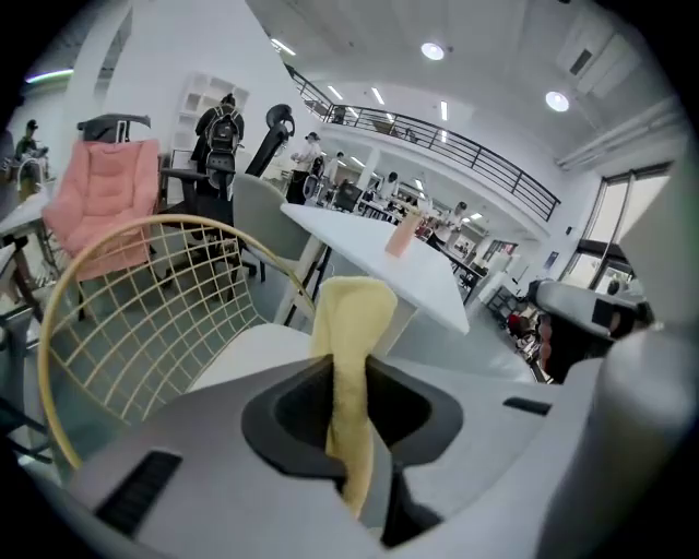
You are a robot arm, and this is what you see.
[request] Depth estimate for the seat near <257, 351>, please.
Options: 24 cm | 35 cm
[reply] 35 cm
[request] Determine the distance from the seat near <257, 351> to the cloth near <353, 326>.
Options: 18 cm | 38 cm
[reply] 38 cm
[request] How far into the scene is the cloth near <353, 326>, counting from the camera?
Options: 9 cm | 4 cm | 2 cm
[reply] 9 cm
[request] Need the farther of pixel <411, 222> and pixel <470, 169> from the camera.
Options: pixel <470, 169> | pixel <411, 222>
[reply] pixel <470, 169>
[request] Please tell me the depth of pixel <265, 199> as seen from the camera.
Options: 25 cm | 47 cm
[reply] 47 cm
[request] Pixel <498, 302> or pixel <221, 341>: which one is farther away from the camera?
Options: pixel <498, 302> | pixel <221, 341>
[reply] pixel <498, 302>
